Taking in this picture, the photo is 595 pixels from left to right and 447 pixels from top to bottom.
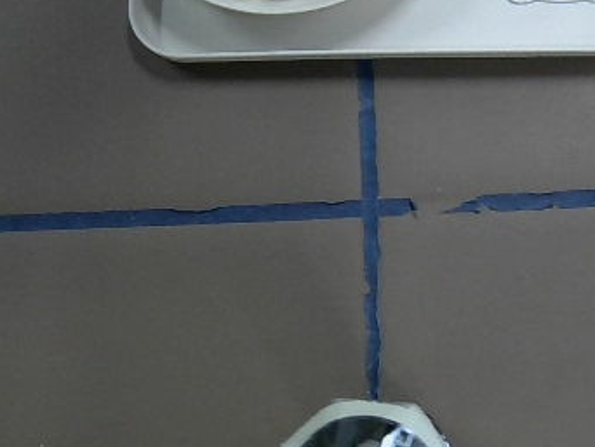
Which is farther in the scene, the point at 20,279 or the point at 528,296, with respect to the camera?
the point at 20,279

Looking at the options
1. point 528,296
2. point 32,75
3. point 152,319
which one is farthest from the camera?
point 32,75

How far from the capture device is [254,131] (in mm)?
466

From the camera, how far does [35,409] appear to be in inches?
17.65

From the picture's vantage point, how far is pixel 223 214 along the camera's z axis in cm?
45.8

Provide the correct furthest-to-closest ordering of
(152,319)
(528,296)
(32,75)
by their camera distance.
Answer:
(32,75) → (152,319) → (528,296)

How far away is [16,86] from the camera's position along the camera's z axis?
1.631ft

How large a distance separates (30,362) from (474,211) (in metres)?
0.259

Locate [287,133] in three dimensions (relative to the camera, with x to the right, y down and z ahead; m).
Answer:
(-0.005, -0.051, 0.462)

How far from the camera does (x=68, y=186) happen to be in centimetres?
47.6

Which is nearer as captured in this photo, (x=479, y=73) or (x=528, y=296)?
(x=528, y=296)

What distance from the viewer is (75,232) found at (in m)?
0.469

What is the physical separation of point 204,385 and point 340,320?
81 mm

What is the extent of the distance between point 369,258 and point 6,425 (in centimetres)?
21.9

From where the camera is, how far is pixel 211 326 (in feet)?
1.454

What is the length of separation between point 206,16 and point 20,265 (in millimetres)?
179

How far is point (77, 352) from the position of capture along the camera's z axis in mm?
452

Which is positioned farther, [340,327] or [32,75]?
[32,75]

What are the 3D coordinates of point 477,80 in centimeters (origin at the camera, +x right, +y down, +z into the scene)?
(10.1, -8.0, 45.1)

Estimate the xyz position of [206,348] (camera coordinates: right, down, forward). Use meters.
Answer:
(-0.050, 0.068, 0.441)

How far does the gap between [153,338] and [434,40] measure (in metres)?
0.229

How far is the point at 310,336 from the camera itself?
0.433 meters

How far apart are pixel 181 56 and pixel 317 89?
0.079m
